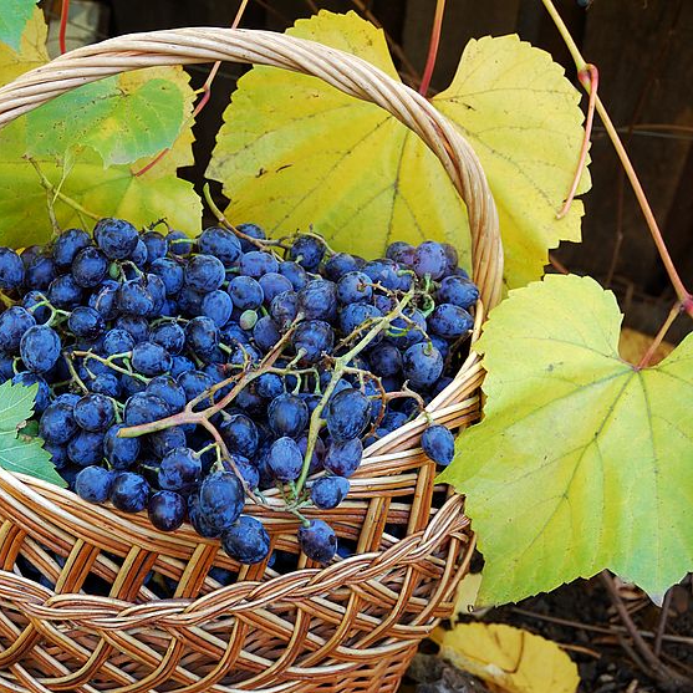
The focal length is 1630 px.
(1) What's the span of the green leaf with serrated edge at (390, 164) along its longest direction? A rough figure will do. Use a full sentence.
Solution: The span of the green leaf with serrated edge at (390, 164) along its longest direction is 20 cm.
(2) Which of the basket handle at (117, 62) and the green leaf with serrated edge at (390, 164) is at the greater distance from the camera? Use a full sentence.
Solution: Between the basket handle at (117, 62) and the green leaf with serrated edge at (390, 164), the object deeper in the scene is the green leaf with serrated edge.
